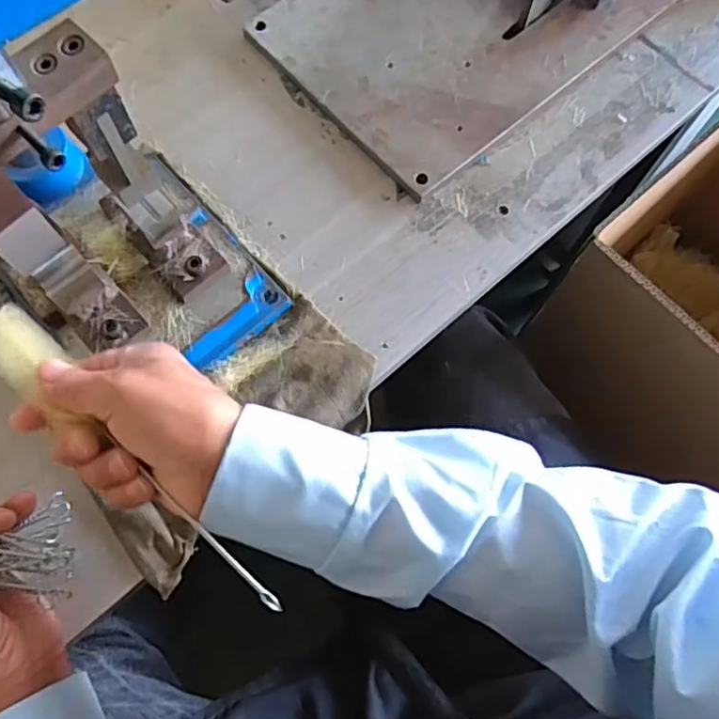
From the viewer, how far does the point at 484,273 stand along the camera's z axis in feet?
1.532

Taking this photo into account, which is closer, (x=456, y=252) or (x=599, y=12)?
(x=456, y=252)

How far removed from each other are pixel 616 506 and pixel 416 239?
24.2 cm

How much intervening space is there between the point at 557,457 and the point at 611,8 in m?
0.378

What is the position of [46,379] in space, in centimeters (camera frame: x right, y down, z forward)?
(-17.0, 1.1, 33.0)

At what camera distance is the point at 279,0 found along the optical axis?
21.39 inches

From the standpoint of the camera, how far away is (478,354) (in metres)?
0.553

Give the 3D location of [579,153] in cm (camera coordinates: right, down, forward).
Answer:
(17.4, -16.3, 50.4)

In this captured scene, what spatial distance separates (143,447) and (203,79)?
1.176 ft

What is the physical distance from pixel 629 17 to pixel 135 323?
18.61 inches

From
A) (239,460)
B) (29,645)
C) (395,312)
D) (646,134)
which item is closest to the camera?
(239,460)

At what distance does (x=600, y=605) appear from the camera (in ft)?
0.974

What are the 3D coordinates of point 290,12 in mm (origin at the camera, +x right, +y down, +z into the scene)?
(-59, -297, 533)

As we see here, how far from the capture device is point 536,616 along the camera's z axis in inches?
12.70

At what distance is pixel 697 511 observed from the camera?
0.312 metres

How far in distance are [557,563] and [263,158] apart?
0.369m

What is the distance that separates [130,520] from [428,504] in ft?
0.680

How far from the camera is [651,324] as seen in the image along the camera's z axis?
512mm

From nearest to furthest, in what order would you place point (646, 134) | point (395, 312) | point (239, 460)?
point (239, 460), point (395, 312), point (646, 134)

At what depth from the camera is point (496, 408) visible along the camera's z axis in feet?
1.741

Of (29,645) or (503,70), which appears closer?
(29,645)

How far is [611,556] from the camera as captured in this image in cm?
30.4

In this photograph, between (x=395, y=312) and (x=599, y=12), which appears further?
(x=599, y=12)
